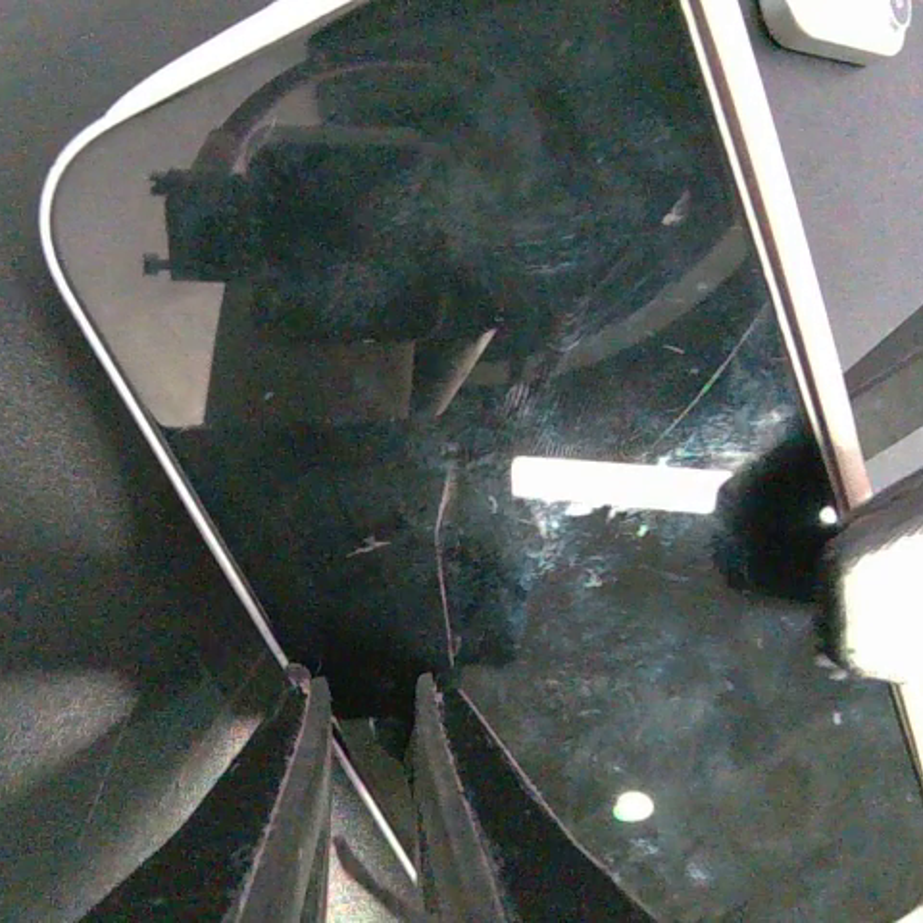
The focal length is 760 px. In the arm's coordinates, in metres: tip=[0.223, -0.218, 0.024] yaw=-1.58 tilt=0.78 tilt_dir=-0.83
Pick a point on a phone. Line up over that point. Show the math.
Phone: at (439, 287)
Going straight down, the gripper lands at: (335, 713)
Error right in the image ≈ 0.003 m
Error up in the image ≈ 0.055 m
Image right, in the arm's axes = (cos(yaw), sin(yaw)) = (cos(-1.58), sin(-1.58)) = (-0.009, -1.000)
Image up, in the arm's axes = (-sin(yaw), cos(yaw)) = (1.000, -0.009)
Move = error right · image right + error up · image up = 0.003 · (-0.009, -1.000) + 0.055 · (1.000, -0.009) = (0.055, -0.003) m
Target = tip + move = (0.223, -0.218) + (0.055, -0.003) = (0.278, -0.221) m
Distance to move = √(0.055² + (-0.003)²) = 0.055 m
Lined up before the move (within 0.02 m)? 0.055 ≥ 0.02, so no
